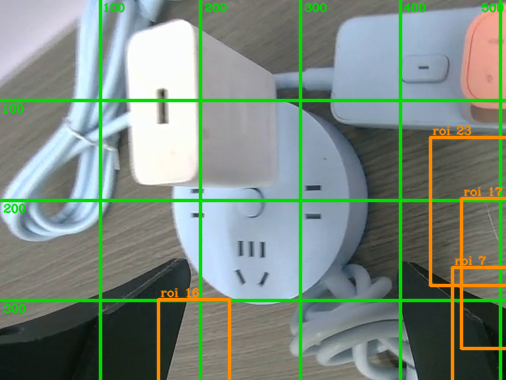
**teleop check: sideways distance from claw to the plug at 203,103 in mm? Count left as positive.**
28

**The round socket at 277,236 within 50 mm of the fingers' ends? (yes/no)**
yes

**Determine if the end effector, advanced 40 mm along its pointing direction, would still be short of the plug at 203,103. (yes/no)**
no

